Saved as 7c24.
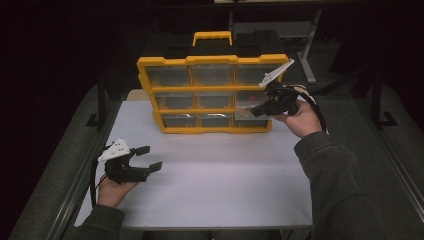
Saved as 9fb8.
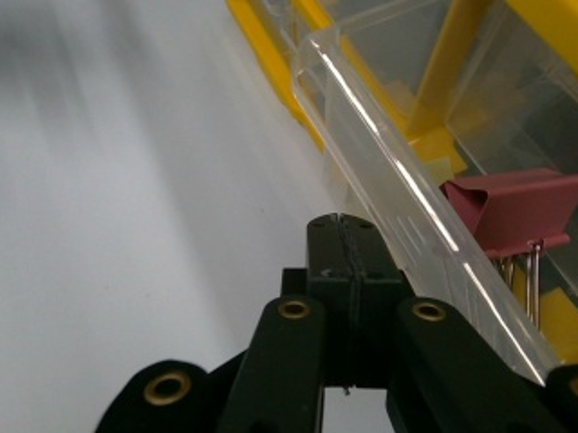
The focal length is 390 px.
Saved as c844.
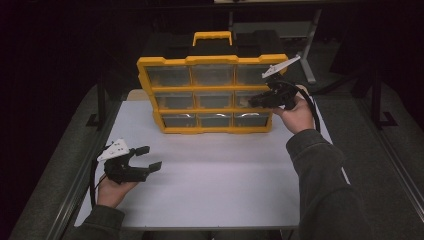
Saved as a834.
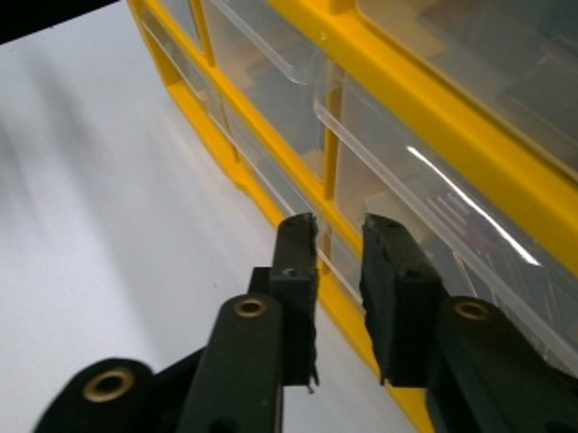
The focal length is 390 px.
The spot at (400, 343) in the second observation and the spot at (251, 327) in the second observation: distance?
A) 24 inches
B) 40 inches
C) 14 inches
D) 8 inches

D) 8 inches

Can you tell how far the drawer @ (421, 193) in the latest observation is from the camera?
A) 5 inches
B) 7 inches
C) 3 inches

A) 5 inches

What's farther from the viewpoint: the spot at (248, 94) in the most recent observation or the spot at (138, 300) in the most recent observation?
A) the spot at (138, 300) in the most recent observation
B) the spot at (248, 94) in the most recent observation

A) the spot at (138, 300) in the most recent observation

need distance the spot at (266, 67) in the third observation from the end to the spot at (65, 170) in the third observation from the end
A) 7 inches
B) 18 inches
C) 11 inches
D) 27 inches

A) 7 inches

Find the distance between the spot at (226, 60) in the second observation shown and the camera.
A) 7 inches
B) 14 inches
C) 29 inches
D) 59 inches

B) 14 inches

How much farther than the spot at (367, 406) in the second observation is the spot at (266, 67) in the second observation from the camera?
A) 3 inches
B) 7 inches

A) 3 inches

